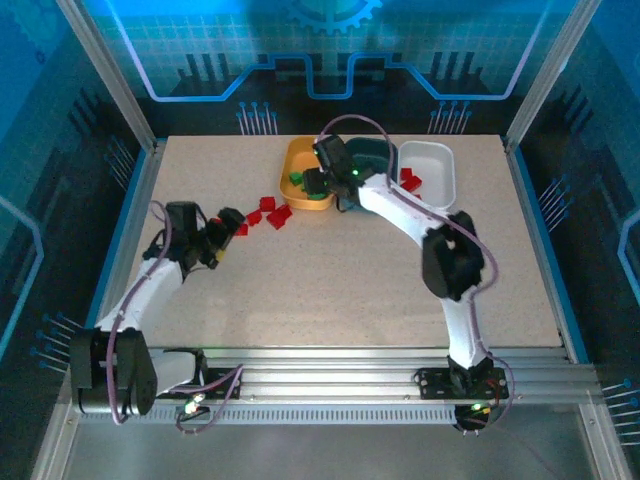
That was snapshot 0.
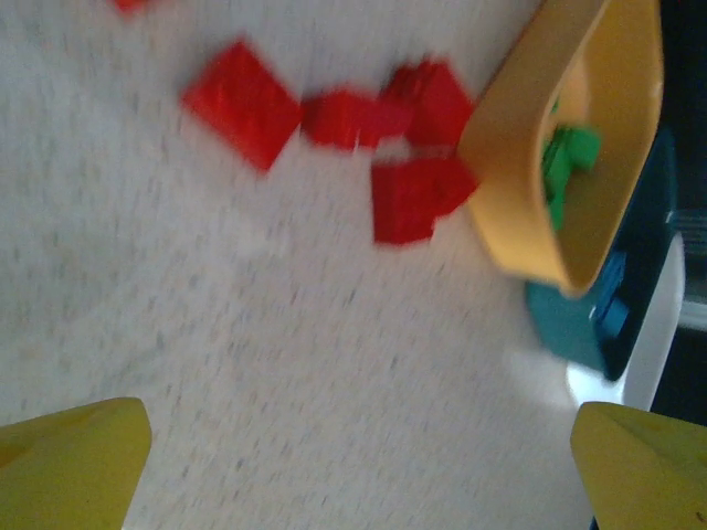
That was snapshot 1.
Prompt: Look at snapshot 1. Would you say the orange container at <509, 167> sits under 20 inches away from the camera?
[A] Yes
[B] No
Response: A

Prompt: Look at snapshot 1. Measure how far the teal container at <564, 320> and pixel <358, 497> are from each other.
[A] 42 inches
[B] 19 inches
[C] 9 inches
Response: C

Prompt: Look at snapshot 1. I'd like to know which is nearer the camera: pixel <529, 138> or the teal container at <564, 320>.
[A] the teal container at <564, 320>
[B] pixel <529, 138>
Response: B

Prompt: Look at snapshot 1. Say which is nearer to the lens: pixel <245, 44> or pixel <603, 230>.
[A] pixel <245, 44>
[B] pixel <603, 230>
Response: A

